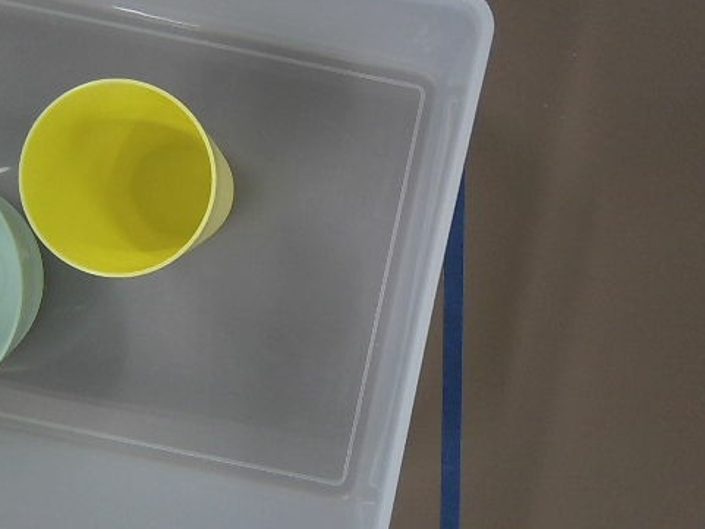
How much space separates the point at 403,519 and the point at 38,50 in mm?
305

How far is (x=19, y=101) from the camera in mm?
351

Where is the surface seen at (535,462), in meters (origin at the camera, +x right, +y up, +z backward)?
(0.094, -0.101, -0.349)

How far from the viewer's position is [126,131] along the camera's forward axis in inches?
12.44

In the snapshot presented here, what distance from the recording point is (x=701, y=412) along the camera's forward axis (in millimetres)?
345

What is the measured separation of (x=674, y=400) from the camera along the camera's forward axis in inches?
13.58

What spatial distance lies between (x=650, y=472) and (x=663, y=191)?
0.472 ft

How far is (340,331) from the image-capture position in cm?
35.0

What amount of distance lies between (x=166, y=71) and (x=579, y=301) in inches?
9.46

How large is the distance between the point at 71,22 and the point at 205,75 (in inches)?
2.90

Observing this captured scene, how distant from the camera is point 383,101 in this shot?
1.125 ft

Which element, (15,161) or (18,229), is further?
(15,161)

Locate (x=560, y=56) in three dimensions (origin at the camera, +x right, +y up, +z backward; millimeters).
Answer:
(105, 105, -339)

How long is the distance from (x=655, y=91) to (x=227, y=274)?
0.236 metres

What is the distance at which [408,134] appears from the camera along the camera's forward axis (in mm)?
343

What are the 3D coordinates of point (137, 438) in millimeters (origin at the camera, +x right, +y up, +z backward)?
(-111, -90, -357)

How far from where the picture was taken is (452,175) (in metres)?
0.246

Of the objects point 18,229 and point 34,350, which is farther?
point 34,350

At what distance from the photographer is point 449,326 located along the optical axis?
0.348 meters

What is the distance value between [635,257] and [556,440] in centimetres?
10.2
